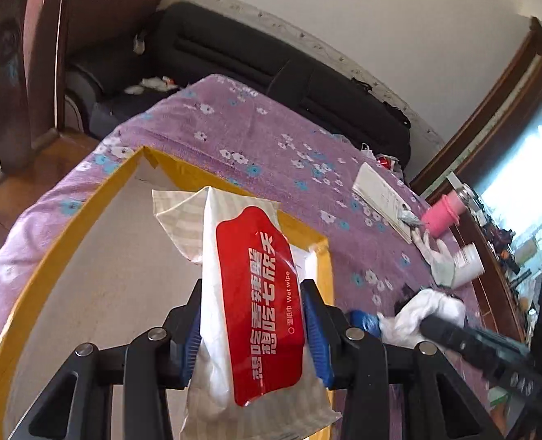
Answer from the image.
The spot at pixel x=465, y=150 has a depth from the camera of 133.0 centimeters.
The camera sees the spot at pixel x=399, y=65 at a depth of 130.6 centimeters.
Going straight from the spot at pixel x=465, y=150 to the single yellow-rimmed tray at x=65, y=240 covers 200.5 centimeters.
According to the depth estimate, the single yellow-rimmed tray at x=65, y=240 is 13.7 centimeters from the camera.
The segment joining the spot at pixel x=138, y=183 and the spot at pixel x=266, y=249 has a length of 18.5 centimeters.
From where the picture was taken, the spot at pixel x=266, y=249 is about 11.0 centimeters away.
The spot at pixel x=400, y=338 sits 24.0 centimeters from the camera.
